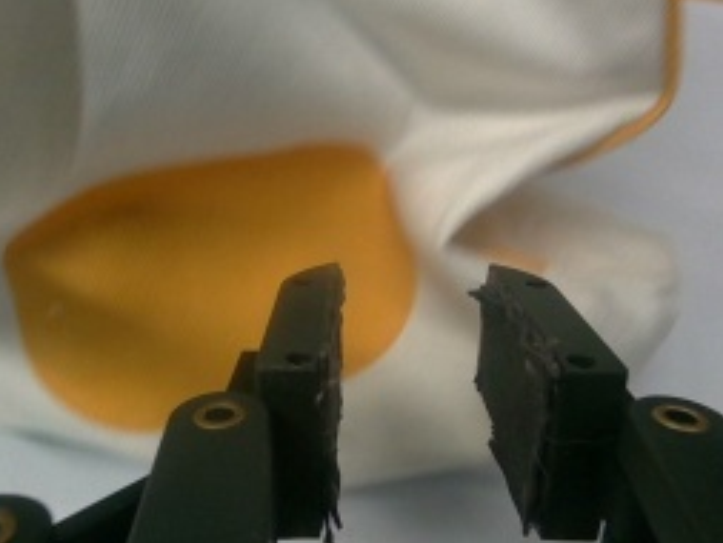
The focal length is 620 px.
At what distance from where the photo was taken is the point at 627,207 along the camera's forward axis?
0.238 metres

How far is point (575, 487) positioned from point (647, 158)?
21.6 cm

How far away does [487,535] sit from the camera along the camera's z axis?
158 mm

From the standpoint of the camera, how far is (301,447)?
0.245ft

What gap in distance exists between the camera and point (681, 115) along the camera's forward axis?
27.6 cm

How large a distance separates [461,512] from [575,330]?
0.098 meters

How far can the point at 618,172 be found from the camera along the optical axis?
0.826 feet

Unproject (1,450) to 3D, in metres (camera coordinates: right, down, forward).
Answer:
(-0.103, 0.051, 0.174)

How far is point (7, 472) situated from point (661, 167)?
255mm

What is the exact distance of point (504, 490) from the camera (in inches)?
6.49

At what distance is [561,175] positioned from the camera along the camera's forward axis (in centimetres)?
25.1

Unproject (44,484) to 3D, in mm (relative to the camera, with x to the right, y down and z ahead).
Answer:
(-87, 58, 166)

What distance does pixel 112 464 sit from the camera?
0.170m

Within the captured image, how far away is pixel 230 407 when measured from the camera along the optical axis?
72 mm

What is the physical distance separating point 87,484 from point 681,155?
0.249m

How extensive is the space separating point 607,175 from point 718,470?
0.683 feet

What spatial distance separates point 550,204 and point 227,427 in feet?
0.601

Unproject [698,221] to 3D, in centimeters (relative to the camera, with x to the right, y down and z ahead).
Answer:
(12.5, -1.8, 23.2)
